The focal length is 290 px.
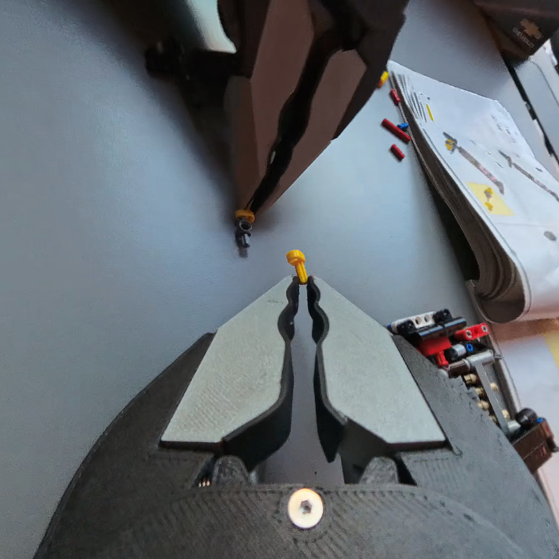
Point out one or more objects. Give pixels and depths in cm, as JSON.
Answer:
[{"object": "connector", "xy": [244, 232], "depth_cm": 17.8}, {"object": "open instruction booklet", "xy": [521, 203], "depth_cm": 25.0}]

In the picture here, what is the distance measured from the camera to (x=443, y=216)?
25.6cm

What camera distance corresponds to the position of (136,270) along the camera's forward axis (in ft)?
0.511

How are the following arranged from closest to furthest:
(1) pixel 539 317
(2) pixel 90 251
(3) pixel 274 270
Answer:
1. (2) pixel 90 251
2. (3) pixel 274 270
3. (1) pixel 539 317

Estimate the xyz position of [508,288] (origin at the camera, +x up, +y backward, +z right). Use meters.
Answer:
(-0.007, -0.199, 0.168)

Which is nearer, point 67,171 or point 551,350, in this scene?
point 67,171

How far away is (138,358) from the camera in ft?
0.454

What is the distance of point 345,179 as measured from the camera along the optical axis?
0.233 metres

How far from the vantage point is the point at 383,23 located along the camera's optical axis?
161 mm

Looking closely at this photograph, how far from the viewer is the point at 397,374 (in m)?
0.076

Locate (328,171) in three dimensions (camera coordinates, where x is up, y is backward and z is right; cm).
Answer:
(8.1, -23.1, 3.9)

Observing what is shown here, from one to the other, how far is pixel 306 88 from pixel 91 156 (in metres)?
0.121

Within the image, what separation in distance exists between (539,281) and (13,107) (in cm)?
33.4

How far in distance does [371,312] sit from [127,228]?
151mm

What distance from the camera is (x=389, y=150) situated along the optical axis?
268 mm

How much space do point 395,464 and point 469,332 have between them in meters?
0.154

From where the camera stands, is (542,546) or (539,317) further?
(539,317)

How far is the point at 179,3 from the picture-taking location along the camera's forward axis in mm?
251
